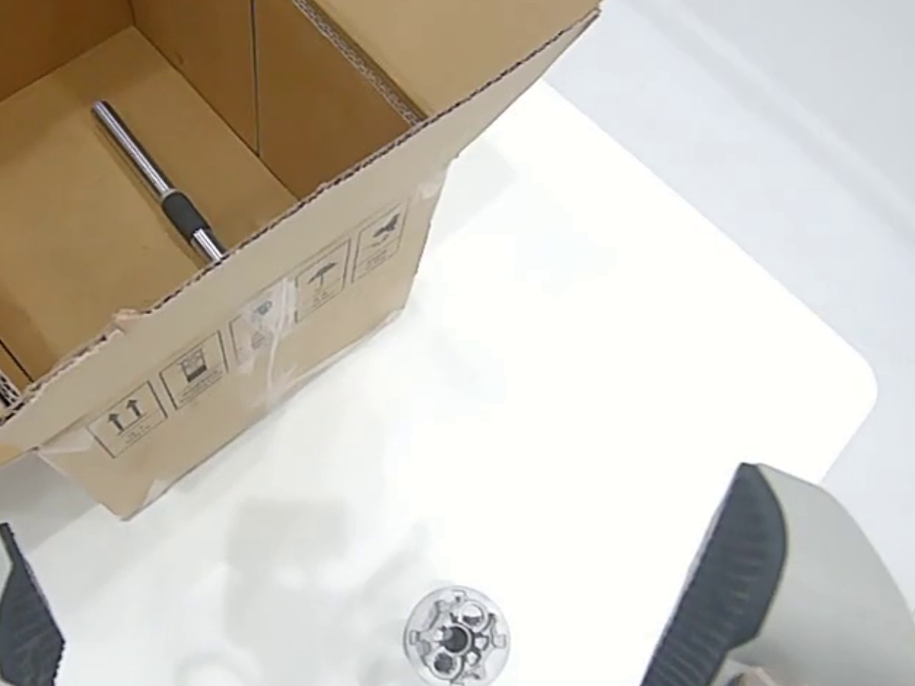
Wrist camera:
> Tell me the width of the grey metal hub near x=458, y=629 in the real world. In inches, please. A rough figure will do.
2 inches.
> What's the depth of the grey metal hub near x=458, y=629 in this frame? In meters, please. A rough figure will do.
0.38 meters.
